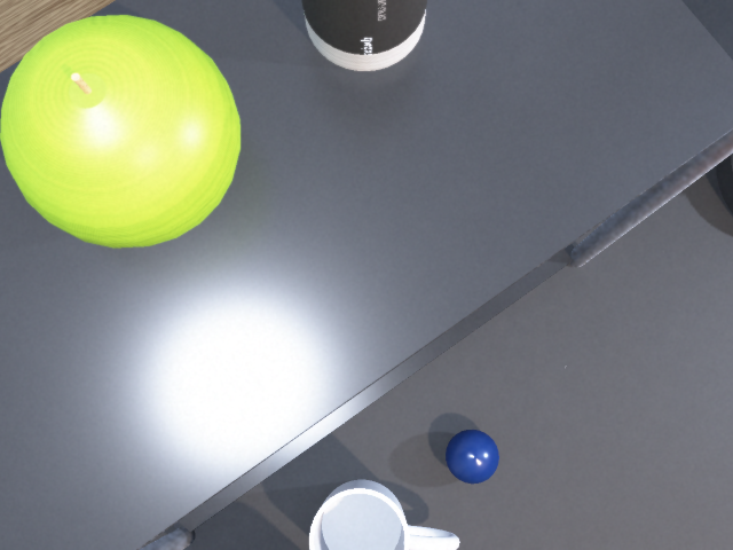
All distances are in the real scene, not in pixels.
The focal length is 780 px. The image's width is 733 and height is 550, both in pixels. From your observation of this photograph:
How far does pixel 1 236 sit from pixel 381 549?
1.268 ft

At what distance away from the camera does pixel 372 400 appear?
1.980 feet

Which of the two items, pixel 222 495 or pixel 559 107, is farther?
pixel 222 495

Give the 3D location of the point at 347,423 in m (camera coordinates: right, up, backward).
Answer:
(-0.015, -0.116, -0.612)

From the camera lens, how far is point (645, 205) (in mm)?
459

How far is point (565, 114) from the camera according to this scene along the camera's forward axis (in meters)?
0.325

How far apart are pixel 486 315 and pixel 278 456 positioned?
0.193m

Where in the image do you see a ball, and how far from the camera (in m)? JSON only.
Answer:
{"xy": [472, 456], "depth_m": 0.568}

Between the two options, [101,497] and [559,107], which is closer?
[101,497]

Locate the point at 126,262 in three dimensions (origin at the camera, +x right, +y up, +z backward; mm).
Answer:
(-97, 5, -315)

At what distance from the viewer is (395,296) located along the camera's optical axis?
31.2cm

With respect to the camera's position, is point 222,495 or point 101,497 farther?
point 222,495

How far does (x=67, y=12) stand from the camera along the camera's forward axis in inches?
58.35

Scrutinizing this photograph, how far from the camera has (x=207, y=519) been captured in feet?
1.932

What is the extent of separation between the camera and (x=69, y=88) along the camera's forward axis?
248 mm

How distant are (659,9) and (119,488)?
294 mm

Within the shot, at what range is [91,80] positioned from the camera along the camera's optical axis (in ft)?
0.814

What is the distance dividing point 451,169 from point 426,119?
0.024 meters

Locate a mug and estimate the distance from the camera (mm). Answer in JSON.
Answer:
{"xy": [371, 523], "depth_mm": 594}
